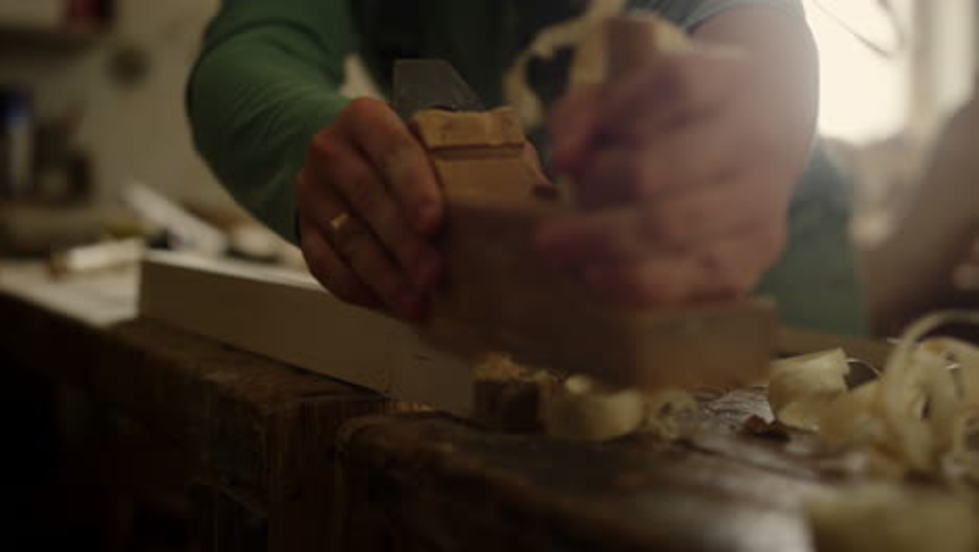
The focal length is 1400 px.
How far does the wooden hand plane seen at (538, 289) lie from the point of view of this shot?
0.59 metres.
